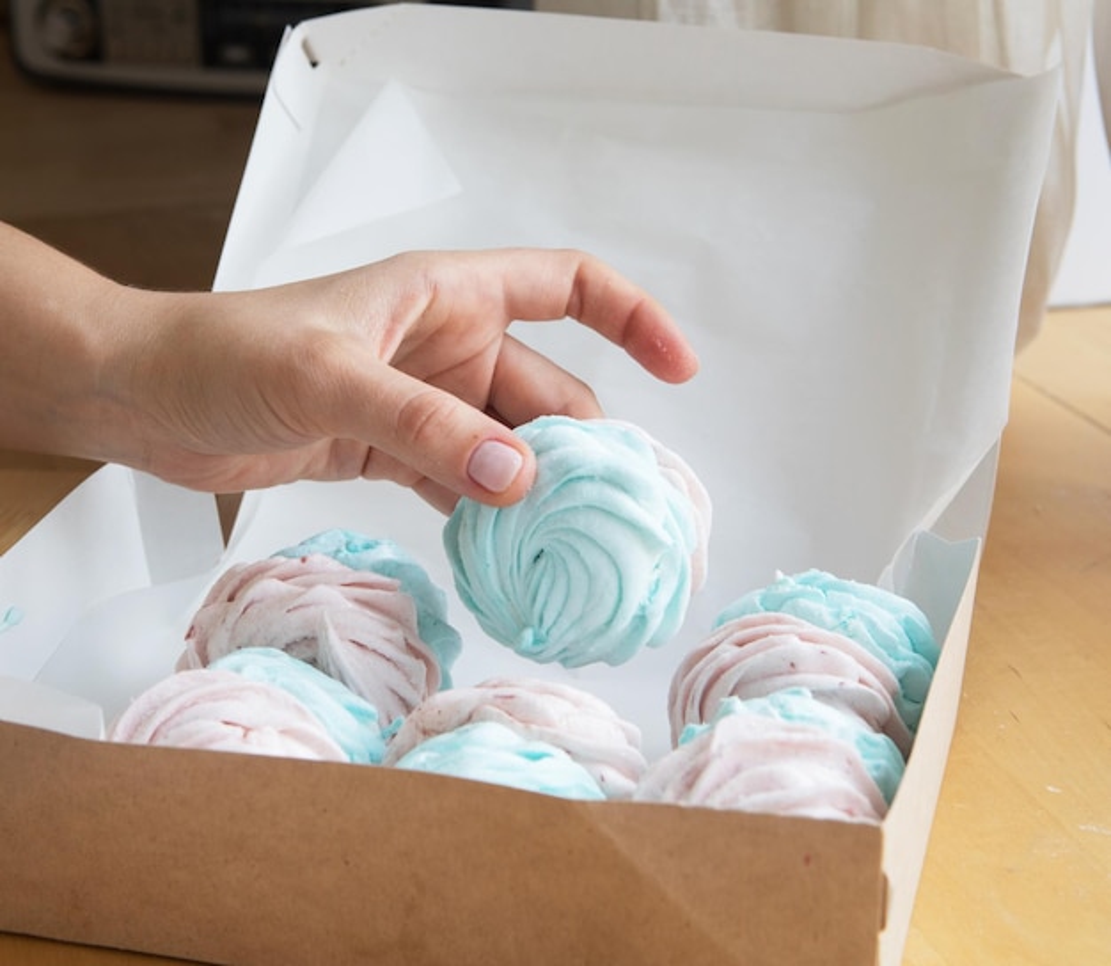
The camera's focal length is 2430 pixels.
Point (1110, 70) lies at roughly 78.5cm from the camera.
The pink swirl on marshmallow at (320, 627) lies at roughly 61.3cm from the camera.
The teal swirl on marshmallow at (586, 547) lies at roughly 59.7cm from the camera.
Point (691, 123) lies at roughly 77.9cm from the camera.
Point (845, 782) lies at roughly 51.6cm from the camera.
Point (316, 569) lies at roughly 64.4cm from the camera.
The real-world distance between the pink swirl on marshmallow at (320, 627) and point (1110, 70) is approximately 34.0cm.
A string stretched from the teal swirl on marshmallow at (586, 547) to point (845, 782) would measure 10.9cm.
